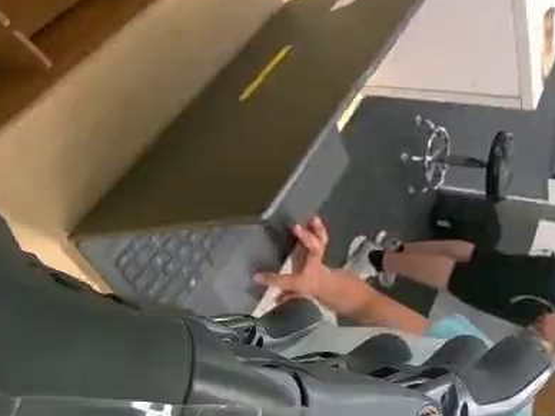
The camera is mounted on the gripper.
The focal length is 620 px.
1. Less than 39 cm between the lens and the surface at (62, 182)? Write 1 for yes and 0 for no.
0
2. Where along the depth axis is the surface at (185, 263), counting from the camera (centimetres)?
64 cm.
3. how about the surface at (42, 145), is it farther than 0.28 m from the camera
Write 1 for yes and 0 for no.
1
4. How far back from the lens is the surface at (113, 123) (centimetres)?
54 cm.
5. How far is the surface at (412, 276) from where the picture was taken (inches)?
98 in.
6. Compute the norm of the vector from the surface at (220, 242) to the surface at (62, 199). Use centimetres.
20 cm.
